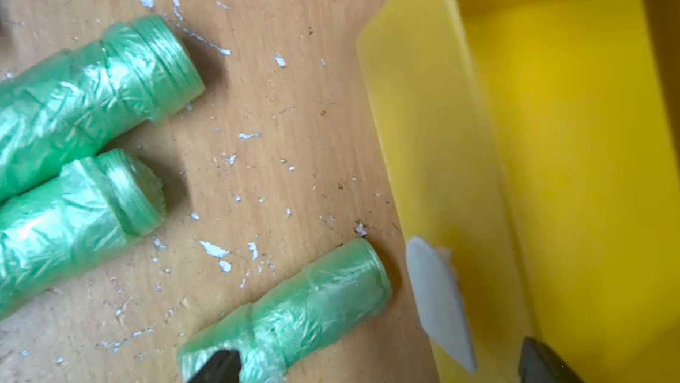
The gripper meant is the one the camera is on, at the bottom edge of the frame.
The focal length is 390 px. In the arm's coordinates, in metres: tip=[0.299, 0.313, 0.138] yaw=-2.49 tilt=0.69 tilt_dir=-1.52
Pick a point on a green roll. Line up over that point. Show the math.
Green roll: at (309, 313)
Going straight down, the gripper lands at: (274, 265)
Error right in the picture ~ 0.011 m
Error up in the picture ~ -0.016 m
Picture right, in the arm's axes = (cos(yaw), sin(yaw)) = (cos(-2.49), sin(-2.49)) = (-0.795, -0.606)
Picture up, in the arm's axes = (-sin(yaw), cos(yaw)) = (0.606, -0.795)
Move = error right * picture right + error up * picture up = 0.011 * (-0.795, -0.606) + (-0.016) * (0.606, -0.795) = (-0.018, 0.006) m
Target = tip + move = (0.299, 0.313) + (-0.018, 0.006) = (0.281, 0.319) m
Distance to move = sqrt((-0.018)**2 + 0.006**2) = 0.019 m
Already lined up (within 0.02 m)? 0.019 < 0.02, so yes
